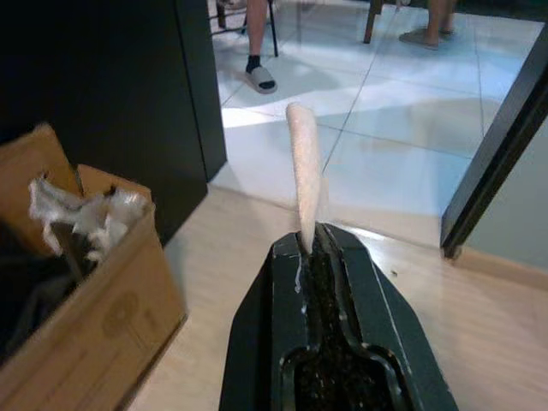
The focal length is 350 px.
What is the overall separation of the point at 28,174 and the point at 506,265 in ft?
3.380

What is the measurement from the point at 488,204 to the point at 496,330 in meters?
0.300

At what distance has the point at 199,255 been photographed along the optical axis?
3.073ft

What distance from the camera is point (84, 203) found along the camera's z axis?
19.50 inches

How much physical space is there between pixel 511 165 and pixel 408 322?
0.814 metres

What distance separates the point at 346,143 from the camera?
1.311 metres

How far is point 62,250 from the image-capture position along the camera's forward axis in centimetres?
42.9

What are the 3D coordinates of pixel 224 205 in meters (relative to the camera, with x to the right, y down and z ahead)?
(-0.161, 0.000, 1.072)

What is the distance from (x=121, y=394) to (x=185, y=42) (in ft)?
2.466

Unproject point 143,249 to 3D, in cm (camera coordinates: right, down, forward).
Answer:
(-21.7, 7.2, 56.5)

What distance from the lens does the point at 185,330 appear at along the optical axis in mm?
794

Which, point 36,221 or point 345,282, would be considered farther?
point 36,221

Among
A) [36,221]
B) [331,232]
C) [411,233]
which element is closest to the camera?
[331,232]

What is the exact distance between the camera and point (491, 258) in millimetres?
885

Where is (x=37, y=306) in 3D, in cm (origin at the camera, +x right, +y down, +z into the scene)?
(-31.8, 13.4, 46.0)

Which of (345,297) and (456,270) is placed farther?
(456,270)

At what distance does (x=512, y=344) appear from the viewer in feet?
2.628

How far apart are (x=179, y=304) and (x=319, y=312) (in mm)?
747

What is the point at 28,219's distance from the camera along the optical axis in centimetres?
52.2

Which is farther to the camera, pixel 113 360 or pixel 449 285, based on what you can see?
pixel 449 285

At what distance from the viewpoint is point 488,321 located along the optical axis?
83.5cm

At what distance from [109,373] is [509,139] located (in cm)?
87.3

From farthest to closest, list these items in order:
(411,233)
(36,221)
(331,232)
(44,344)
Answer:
(411,233)
(36,221)
(44,344)
(331,232)
